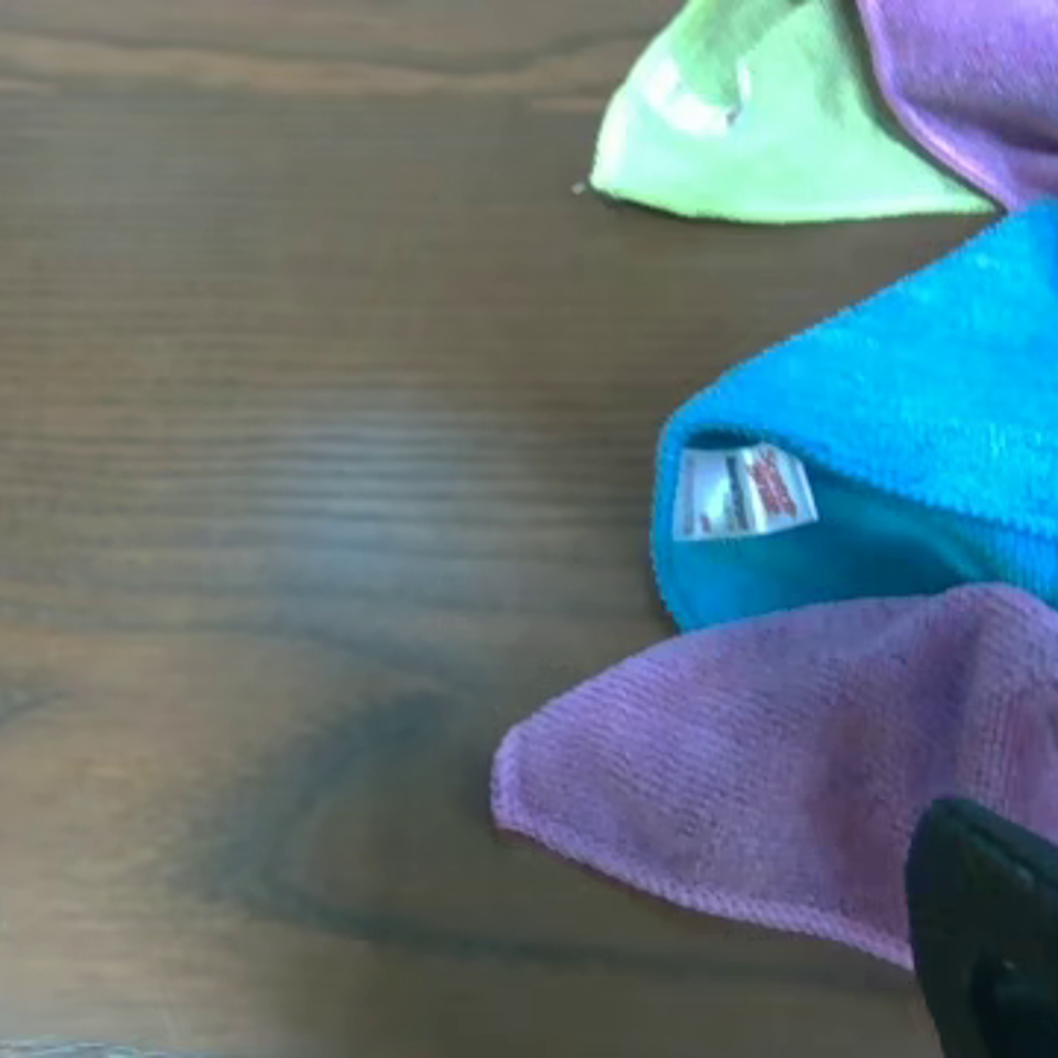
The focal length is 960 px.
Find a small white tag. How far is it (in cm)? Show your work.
Pixel: (742, 498)
Edge pixels: (677, 497), (806, 486)
Size in pixels = sqrt((806 - 677)^2 + (497 - 486)^2) = 129 px
Real size ≈ 2.7 cm
Depth = focal length * real size / size in pixels = 960 * 2.7 / 129 = 20.1 cm
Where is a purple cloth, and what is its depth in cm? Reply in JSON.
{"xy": [736, 774], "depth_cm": 16.8}
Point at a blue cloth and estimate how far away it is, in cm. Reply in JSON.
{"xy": [956, 401], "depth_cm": 20.3}
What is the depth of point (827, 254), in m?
0.26
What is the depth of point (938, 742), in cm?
15.8
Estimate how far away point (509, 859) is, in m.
0.18
